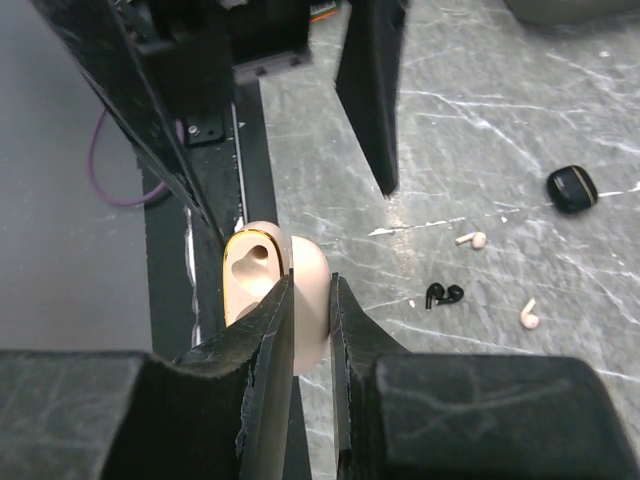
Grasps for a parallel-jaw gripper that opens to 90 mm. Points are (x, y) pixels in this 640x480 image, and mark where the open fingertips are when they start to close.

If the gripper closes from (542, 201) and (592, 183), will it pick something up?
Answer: Yes

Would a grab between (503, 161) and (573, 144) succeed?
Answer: No

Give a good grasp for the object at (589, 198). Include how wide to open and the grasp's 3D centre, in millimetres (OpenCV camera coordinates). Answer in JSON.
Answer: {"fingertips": [[535, 203], [599, 180]], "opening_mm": 79, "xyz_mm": [271, -52, 440]}

